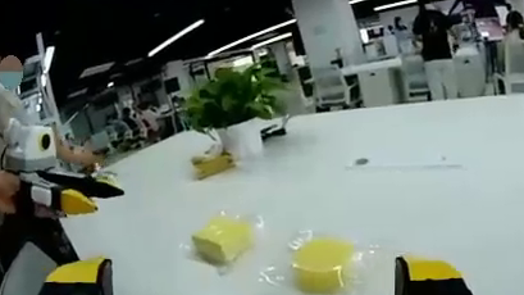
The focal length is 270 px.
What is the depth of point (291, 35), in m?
5.371
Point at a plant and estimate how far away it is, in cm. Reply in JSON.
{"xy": [238, 96], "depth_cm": 89.2}
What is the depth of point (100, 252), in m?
0.550
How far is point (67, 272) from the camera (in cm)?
7.9
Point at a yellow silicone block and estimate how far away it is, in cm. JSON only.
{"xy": [320, 263], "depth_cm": 30.7}
